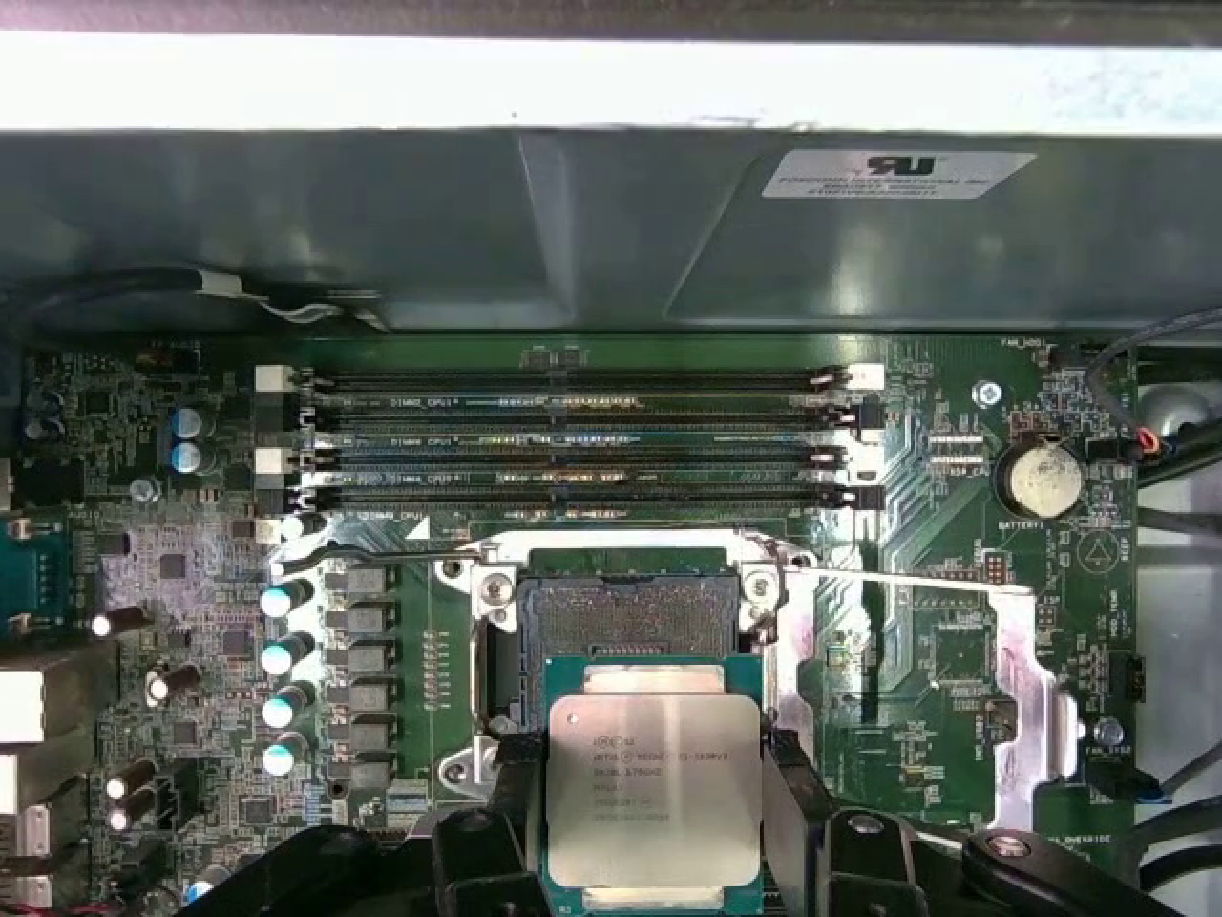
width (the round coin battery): 2.4 centimetres
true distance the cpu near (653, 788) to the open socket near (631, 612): 5.8 centimetres
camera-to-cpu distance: 14.9 centimetres
